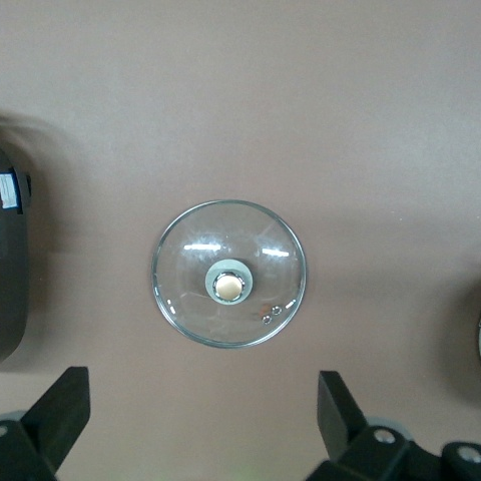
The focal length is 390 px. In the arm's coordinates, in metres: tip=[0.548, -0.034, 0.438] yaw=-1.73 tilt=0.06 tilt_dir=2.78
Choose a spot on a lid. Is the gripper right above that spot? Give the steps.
Lid: pixel (228, 265)
Going straight down, the gripper lands at: (225, 242)
Gap right in the picture ≈ 0.005 m
Gap up in the picture ≈ -0.029 m
Picture right, in the arm's axes = (cos(yaw), sin(yaw)) = (cos(-1.73), sin(-1.73)) = (-0.159, -0.987)
Picture up, in the arm's axes = (-sin(yaw), cos(yaw)) = (0.987, -0.159)
Move = gap right · picture right + gap up · picture up = 0.005 · (-0.159, -0.987) + (-0.029) · (0.987, -0.159) = (-0.029, 0.000) m
New position = tip + move = (0.548, -0.034) + (-0.029, 0.000) = (0.519, -0.034) m
Length of the move = √((-0.029)² + 0.000²) = 0.029 m
Lined up (within 0.02 m)? 0.029 ≥ 0.02, so no
